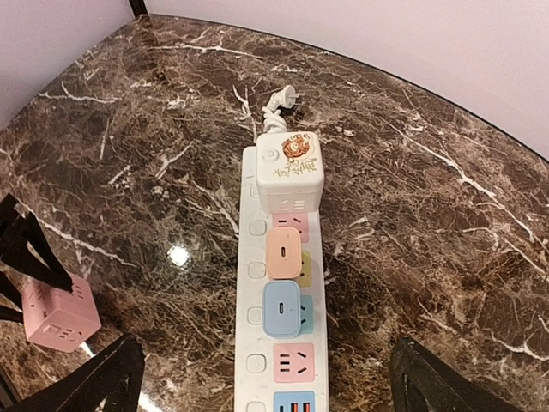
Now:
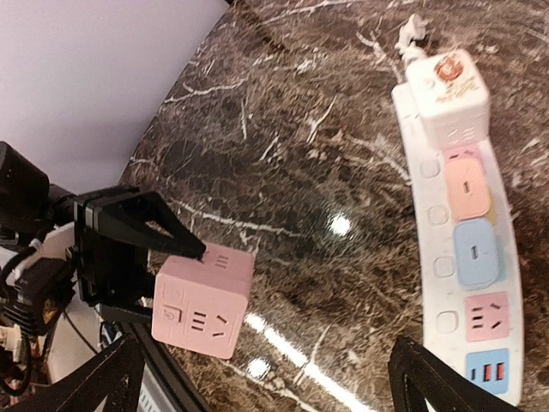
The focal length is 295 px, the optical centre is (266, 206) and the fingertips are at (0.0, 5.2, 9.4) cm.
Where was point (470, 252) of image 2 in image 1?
[278, 307]
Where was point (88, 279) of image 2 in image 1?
out of view
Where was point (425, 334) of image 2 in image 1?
[236, 372]
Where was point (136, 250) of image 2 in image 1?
out of view
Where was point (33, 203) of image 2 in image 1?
out of view
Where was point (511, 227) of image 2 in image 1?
[324, 289]
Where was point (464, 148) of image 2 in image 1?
[293, 216]
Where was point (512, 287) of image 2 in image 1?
[318, 340]
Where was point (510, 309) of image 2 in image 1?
[316, 358]
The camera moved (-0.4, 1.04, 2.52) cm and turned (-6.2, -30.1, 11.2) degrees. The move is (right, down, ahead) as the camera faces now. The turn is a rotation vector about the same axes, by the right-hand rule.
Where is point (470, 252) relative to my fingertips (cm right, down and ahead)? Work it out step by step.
In image 1: (278, 307)
Lens distortion: too large to triangulate
Estimated depth ≈ 15.0 cm
Right of the camera ≈ 12.6 cm
Down from the camera ≈ 2.8 cm
From the fingertips = (right, down, depth) − fingertips = (12.6, 2.8, 15.0) − (0.0, 5.2, 9.4) = (12.6, -2.4, 5.6) cm
Would closing now pinch that exact spot? no
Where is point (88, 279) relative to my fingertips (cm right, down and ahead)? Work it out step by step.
In image 1: out of view, so can't triangulate
Estimated depth ≈ 19.7 cm
Right of the camera ≈ -13.9 cm
Down from the camera ≈ 5.7 cm
From the fingertips = (right, down, depth) − fingertips = (-13.9, 5.7, 19.7) − (0.0, 5.2, 9.4) = (-13.9, 0.5, 10.3) cm
Would closing now pinch that exact spot? no
